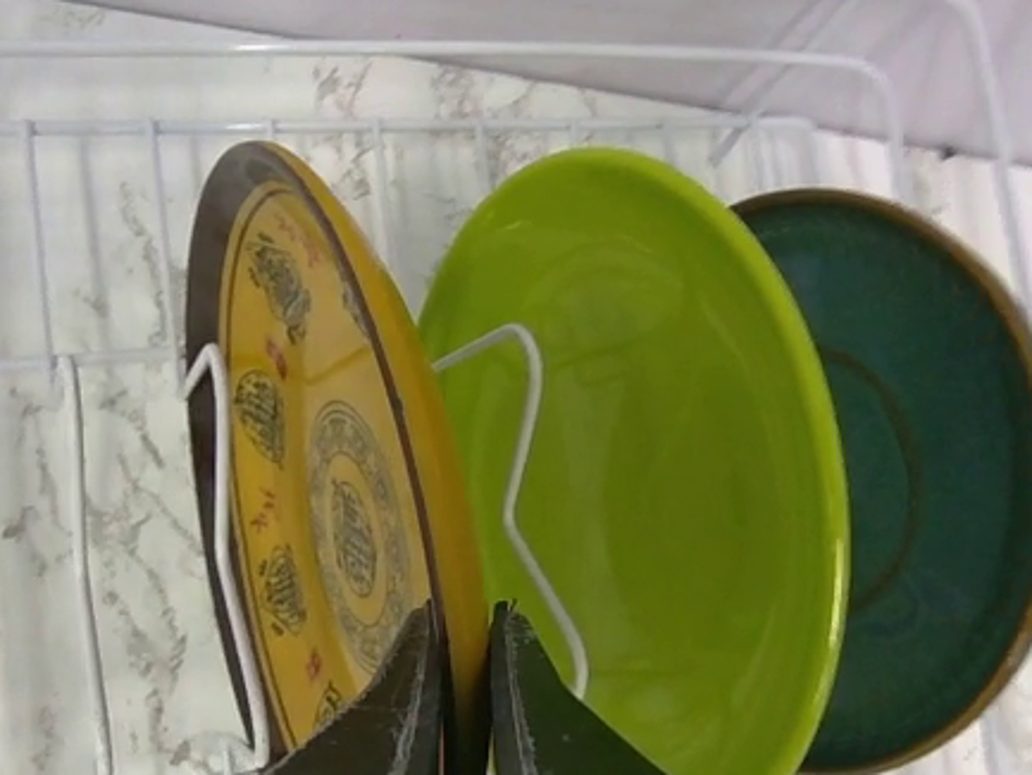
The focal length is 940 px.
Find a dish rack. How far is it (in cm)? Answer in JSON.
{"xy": [3, 227], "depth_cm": 25.4}
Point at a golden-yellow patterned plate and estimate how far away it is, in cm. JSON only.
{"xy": [349, 506], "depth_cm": 18.5}
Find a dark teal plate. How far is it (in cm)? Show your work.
Position in the image: (937, 370)
Edge pixels: (884, 201), (949, 739)
Size in pixels = √((949 - 884)² + (739 - 201)²) = 542 px
Real size ≈ 11.3 cm
Distance from the camera = focal length · real size / size in pixels = 940 · 11.3 / 542 = 19.6 cm
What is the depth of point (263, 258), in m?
0.192
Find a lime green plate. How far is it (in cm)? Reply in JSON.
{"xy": [682, 513], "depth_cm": 17.4}
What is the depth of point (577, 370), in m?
0.196
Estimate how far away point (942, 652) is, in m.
0.190
